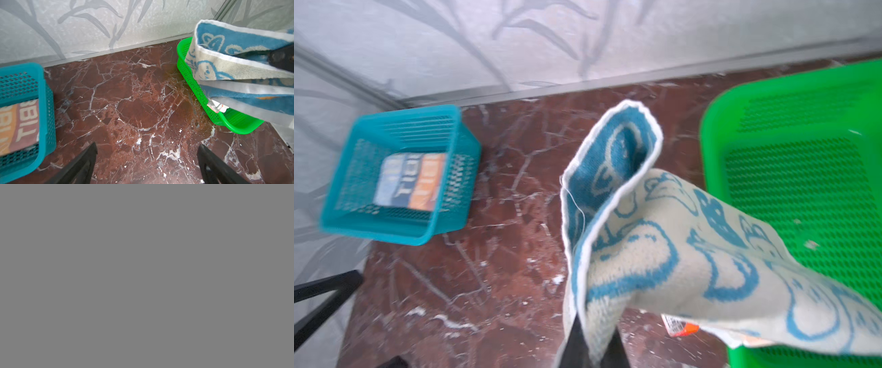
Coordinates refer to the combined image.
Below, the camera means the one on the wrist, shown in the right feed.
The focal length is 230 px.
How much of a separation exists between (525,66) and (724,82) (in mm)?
411

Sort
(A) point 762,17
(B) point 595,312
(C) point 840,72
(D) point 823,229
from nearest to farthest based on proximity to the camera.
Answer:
(B) point 595,312 → (C) point 840,72 → (D) point 823,229 → (A) point 762,17

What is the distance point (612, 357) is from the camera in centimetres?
6.5

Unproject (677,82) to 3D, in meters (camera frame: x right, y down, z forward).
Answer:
(0.174, -0.185, 0.440)

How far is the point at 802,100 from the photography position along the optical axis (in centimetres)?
30.0

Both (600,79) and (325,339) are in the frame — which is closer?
(600,79)

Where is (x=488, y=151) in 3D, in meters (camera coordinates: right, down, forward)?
(-0.239, -0.073, 0.551)

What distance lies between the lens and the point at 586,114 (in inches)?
19.19

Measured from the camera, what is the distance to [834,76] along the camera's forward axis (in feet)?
0.898

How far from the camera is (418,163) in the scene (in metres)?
0.560

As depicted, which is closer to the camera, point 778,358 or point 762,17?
point 778,358

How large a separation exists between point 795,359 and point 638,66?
50.6 cm

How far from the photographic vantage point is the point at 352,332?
549 mm

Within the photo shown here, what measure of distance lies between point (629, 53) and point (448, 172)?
41.1 cm

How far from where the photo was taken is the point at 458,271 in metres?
0.495

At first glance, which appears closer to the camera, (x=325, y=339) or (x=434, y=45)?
(x=434, y=45)

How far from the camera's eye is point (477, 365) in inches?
16.96

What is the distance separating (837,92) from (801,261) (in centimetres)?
21.1

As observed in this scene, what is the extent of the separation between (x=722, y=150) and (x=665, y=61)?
0.687 feet

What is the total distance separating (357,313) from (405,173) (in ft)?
1.098

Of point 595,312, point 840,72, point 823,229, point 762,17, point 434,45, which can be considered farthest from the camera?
point 434,45

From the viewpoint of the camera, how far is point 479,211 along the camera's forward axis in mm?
516

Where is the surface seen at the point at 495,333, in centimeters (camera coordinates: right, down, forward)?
(-17.6, 26.5, 43.5)
